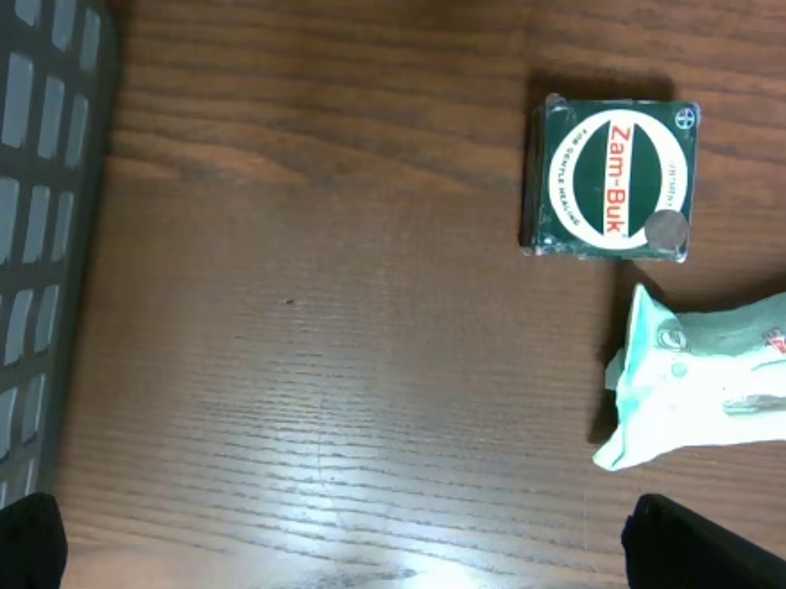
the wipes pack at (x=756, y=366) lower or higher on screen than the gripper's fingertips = higher
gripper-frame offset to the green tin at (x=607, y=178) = right: 10.8 cm, up: 2.2 cm and forward: 16.4 cm
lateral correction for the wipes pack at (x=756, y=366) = right
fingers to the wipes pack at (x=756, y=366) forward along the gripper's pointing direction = 12.3 cm
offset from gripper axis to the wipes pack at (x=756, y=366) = right: 16.3 cm and down: 4.1 cm
